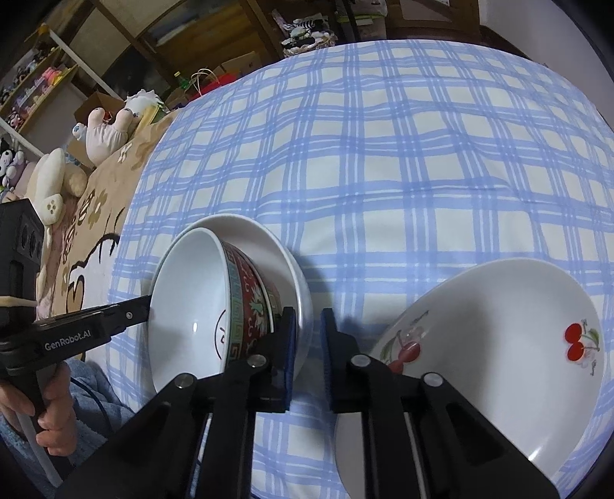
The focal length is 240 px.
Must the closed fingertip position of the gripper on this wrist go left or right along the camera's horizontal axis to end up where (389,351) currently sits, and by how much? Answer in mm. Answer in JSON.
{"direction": "right", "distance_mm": 42}

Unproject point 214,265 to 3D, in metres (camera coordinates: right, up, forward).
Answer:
(-0.063, -0.007, 0.154)

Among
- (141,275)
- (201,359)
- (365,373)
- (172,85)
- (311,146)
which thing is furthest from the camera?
(172,85)

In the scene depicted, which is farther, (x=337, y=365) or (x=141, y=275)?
(x=141, y=275)

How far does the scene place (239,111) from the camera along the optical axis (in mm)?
290

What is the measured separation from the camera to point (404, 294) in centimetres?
14.3

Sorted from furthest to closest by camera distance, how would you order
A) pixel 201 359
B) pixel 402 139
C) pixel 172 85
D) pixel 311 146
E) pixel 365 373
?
pixel 172 85, pixel 311 146, pixel 402 139, pixel 201 359, pixel 365 373

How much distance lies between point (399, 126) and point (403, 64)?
0.13 m

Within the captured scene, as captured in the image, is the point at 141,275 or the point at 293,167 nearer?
the point at 293,167

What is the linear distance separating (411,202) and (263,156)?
0.16 m

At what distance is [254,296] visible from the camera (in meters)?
0.11

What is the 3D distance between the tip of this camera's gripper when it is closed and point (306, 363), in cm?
4.5

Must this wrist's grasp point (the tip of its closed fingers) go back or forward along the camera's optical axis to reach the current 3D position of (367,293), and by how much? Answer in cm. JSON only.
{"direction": "forward", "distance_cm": 2.3}

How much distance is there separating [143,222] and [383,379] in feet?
1.16

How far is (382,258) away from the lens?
6.05 inches

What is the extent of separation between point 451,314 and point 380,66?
0.30 meters

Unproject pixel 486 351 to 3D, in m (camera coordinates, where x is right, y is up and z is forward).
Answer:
(0.108, -0.059, 0.103)

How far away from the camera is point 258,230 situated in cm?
14.0

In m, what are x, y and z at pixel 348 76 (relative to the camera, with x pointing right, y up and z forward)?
(0.053, 0.222, 0.231)

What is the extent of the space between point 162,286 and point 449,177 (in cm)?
23.1

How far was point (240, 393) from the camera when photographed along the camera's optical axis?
0.200ft

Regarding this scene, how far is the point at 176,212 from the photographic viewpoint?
0.26m

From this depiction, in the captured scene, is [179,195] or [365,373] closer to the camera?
[365,373]

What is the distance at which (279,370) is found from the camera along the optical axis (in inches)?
2.96

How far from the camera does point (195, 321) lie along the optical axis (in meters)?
0.16

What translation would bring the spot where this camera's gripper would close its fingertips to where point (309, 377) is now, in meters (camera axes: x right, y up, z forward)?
(0.001, -0.048, 0.018)

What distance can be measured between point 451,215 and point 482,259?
3.6 centimetres
